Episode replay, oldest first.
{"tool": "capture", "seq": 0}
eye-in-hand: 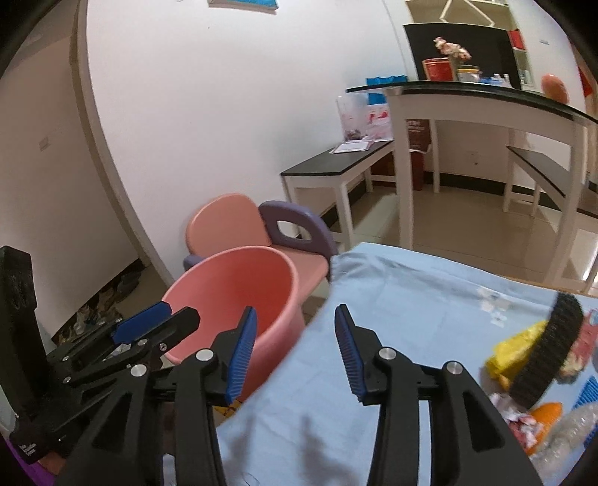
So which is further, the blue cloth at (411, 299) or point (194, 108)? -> Point (194, 108)
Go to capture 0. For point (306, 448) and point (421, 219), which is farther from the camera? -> Point (421, 219)
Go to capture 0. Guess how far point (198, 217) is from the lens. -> 667 millimetres
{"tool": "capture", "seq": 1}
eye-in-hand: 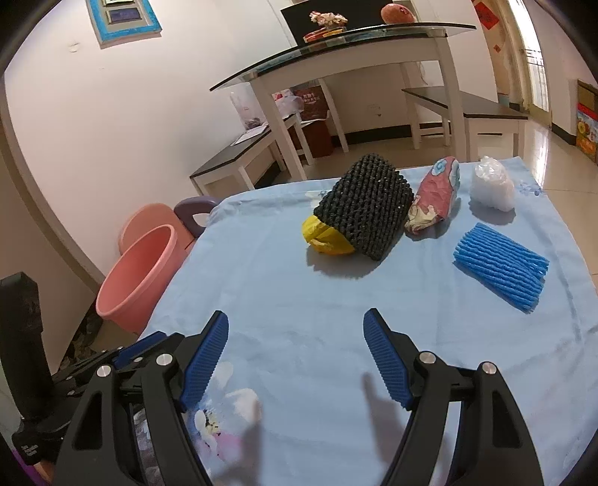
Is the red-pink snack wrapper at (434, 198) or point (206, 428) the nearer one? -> Point (206, 428)
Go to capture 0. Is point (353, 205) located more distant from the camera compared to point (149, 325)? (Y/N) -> Y
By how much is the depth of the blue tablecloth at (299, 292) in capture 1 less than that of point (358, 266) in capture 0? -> 88 millimetres
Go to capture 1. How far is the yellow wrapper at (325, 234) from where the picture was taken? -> 221 millimetres
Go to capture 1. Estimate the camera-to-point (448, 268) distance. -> 170 millimetres
